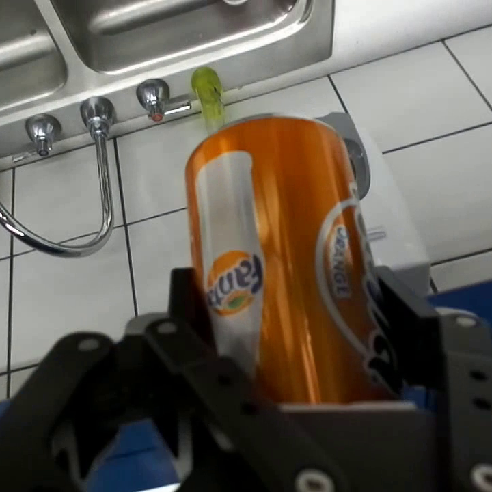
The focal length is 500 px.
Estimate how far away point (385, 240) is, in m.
0.624
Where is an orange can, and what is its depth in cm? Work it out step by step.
Location: (281, 253)
Edge pixels: (200, 284), (368, 247)
Size in the image = sqrt((368 - 200)**2 + (284 - 247)**2) = 172 px
Physical size ~ 5.0 cm
Distance = focal length * physical size / size in the image = 500 * 5.0 / 172 = 14.5 cm
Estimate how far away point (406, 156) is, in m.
0.775
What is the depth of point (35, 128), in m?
0.867
